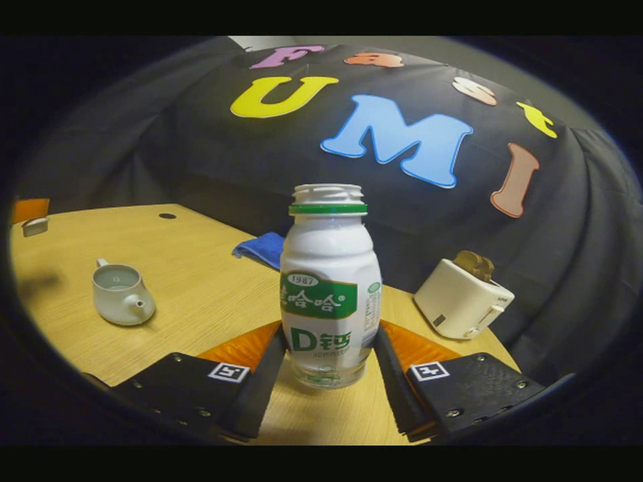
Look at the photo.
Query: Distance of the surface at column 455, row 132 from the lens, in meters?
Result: Estimated at 0.413 meters.
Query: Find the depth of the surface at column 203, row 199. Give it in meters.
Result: Looks like 0.625 meters.
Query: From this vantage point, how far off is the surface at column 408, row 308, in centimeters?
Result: Around 43.3 centimeters.
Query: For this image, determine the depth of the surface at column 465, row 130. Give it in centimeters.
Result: I'd estimate 40.3 centimeters.
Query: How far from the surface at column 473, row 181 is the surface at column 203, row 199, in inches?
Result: Close to 30.4 inches.
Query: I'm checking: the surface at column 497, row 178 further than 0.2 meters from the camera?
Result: Yep
